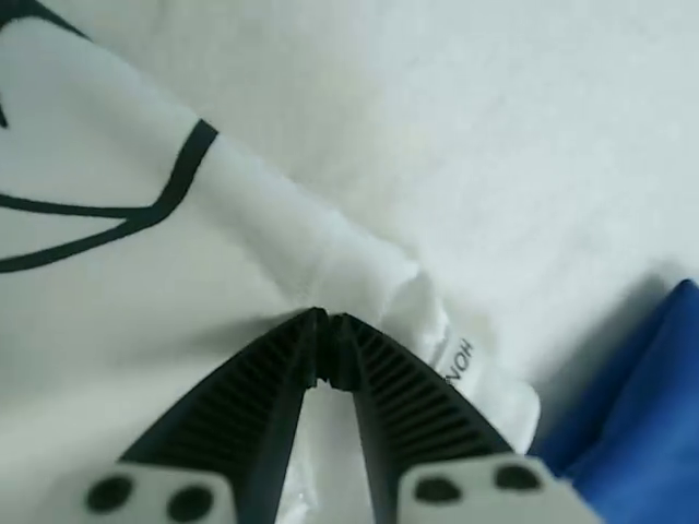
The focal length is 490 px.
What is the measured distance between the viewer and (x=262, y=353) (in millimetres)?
115

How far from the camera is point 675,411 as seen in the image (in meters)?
0.12

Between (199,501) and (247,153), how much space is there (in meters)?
0.07

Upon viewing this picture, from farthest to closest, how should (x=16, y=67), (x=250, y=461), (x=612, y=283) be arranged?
(x=612, y=283)
(x=16, y=67)
(x=250, y=461)

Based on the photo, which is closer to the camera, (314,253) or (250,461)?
(250,461)

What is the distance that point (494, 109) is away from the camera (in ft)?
0.40

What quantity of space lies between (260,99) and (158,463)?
79 mm

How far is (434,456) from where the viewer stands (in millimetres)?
84

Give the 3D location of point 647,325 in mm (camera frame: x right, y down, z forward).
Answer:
(75, 17, 130)

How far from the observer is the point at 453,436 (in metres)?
0.09

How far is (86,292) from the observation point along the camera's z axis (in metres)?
0.12

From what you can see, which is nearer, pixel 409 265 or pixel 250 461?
pixel 250 461

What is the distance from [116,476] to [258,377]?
0.116 ft

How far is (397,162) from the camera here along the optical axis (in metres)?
0.12

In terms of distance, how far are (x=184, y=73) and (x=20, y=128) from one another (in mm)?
38

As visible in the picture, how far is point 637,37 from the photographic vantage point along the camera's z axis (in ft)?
0.40

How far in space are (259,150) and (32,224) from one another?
55 millimetres

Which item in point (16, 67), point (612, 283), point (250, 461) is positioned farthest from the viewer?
point (612, 283)

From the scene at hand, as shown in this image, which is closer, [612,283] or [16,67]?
[16,67]

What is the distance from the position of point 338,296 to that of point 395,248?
0.064 ft

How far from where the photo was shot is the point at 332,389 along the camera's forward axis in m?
0.13

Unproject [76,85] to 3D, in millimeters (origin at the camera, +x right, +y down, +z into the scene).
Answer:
(-63, -39, 109)

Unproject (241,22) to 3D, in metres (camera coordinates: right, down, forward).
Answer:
(-0.026, -0.053, 0.110)
